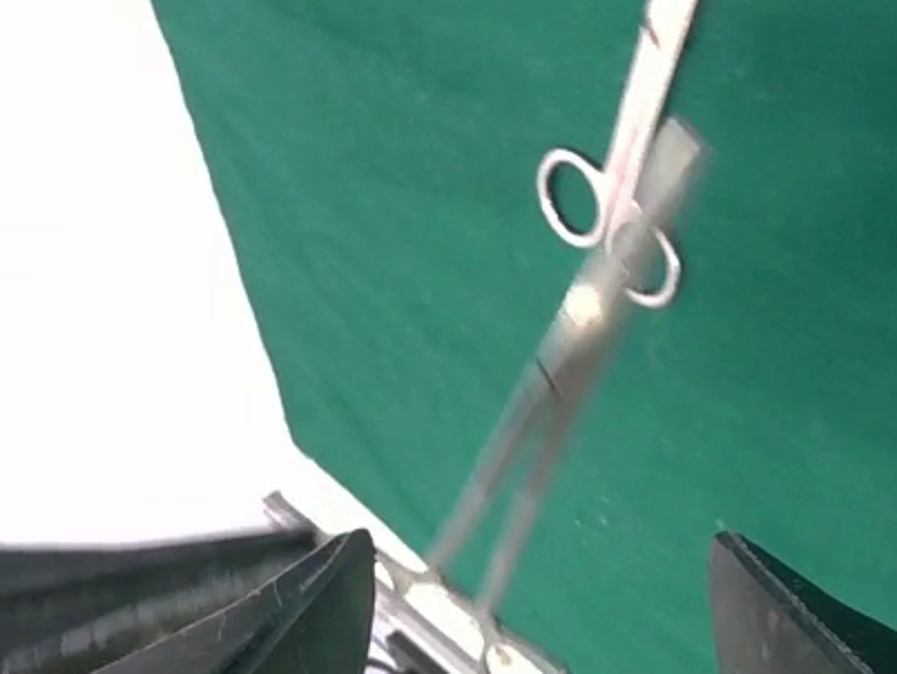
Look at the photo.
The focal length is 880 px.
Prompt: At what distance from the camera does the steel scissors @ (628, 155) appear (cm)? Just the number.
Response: 21.5

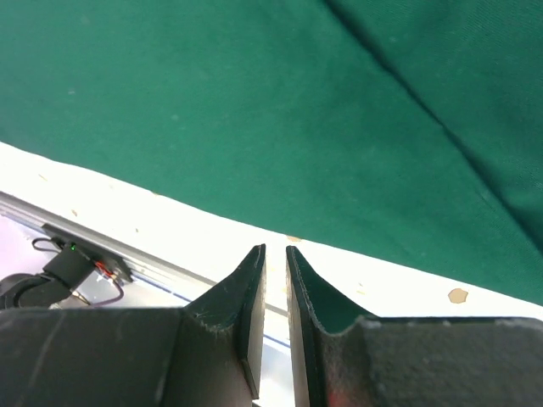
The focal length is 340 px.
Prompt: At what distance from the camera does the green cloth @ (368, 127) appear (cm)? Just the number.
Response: 17.1

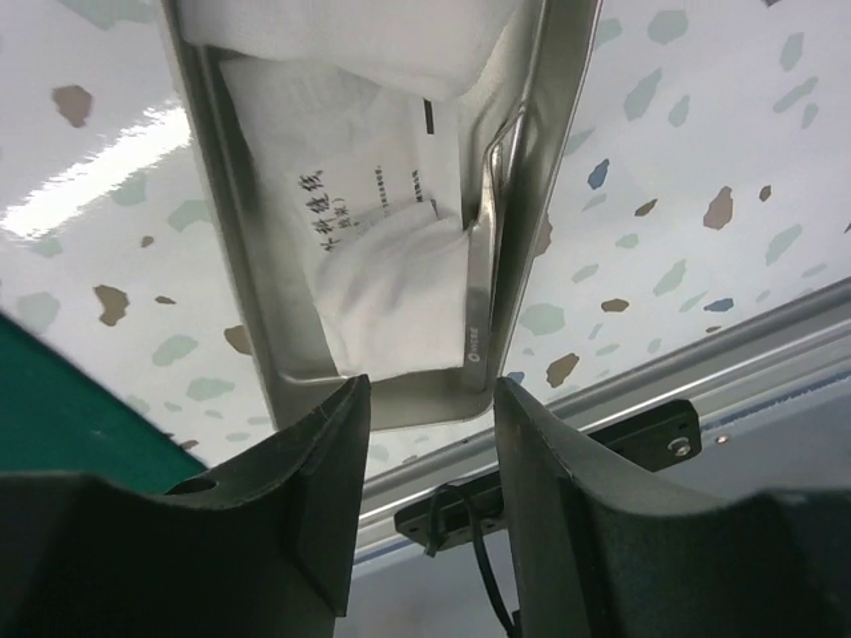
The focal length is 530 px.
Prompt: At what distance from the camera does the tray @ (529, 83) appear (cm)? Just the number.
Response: 14.7

